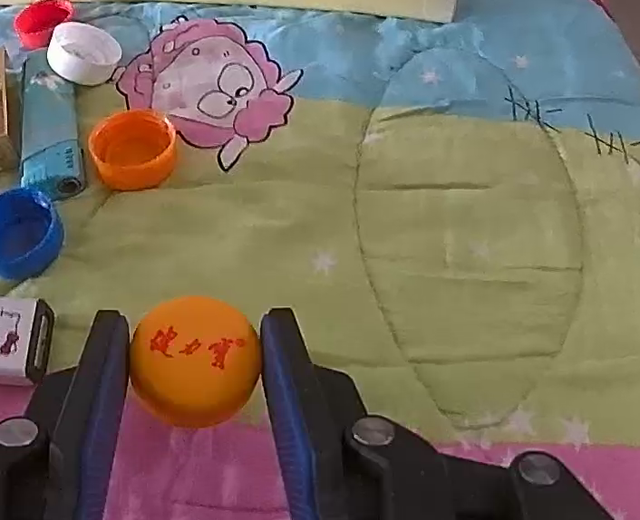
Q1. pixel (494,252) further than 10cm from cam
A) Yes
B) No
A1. A

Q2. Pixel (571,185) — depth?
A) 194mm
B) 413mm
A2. A

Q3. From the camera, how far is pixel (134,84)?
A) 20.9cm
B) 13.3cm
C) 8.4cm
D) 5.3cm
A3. A

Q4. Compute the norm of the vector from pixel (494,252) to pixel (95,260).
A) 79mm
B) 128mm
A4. B

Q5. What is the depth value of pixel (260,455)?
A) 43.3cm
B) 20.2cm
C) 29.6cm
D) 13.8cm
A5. D

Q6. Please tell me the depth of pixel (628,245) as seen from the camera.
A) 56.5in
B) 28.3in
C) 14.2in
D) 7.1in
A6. D

